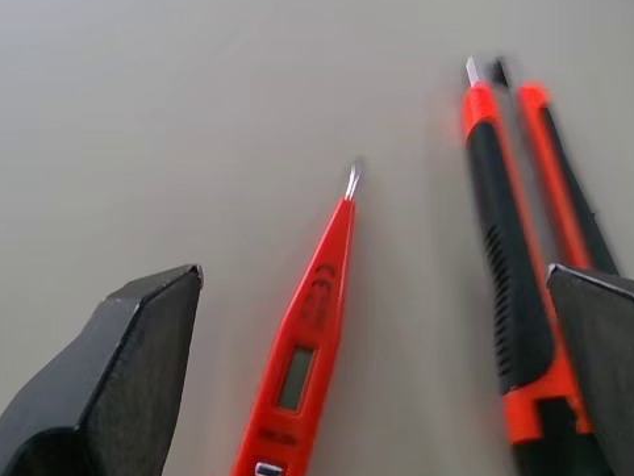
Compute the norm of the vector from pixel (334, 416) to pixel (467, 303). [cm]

I'd say 4.4 cm.

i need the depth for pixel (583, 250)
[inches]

It's 5.3 in away.

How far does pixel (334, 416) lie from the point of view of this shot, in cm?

About 11.8 cm.

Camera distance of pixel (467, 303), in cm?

13.2 cm.

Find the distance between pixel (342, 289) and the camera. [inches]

Depth: 5.1 in.

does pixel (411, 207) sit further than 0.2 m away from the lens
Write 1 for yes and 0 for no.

0

